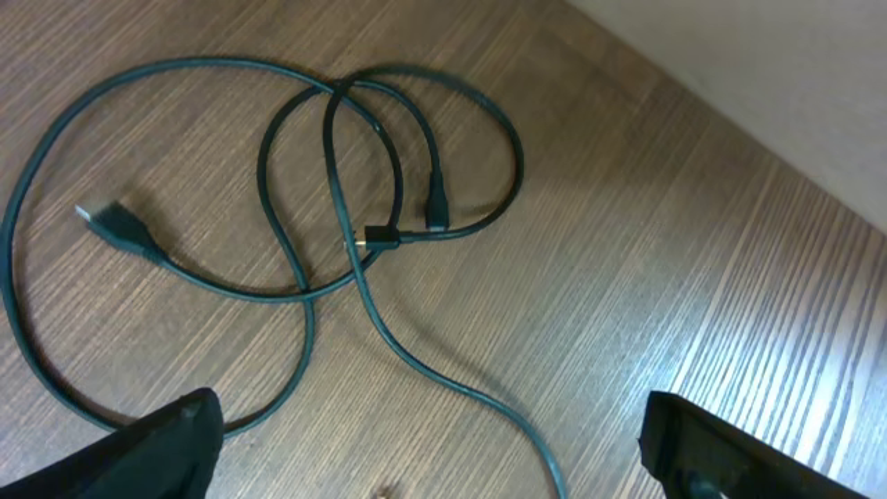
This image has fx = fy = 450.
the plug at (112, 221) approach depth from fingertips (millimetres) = 175
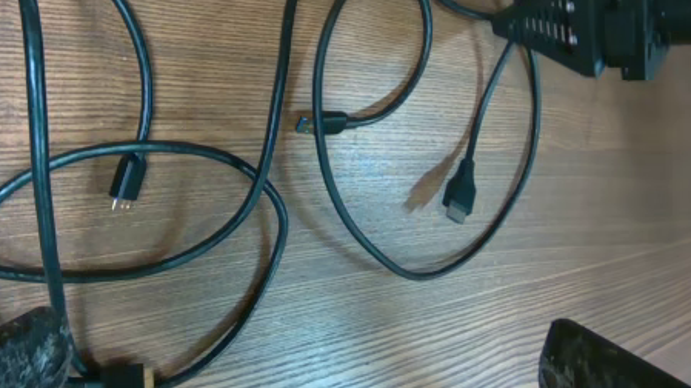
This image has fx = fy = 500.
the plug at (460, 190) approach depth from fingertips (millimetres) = 252
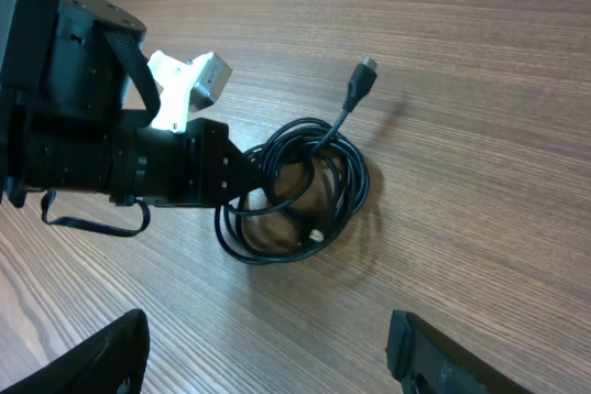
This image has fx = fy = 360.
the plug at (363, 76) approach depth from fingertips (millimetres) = 257
